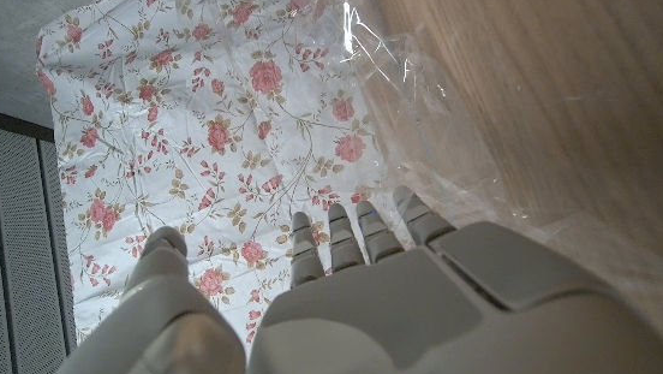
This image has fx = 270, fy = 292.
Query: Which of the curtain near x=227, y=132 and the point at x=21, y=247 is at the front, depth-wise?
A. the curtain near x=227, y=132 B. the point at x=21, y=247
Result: A. the curtain near x=227, y=132
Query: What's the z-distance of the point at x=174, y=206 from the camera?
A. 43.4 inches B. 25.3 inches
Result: B. 25.3 inches
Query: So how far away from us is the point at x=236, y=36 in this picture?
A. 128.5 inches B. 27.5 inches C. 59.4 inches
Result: B. 27.5 inches
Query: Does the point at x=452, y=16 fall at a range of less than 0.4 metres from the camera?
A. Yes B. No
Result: A. Yes
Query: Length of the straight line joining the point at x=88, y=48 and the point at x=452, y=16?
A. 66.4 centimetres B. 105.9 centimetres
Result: B. 105.9 centimetres
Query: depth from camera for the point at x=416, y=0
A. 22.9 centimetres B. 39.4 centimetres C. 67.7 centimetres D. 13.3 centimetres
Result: A. 22.9 centimetres
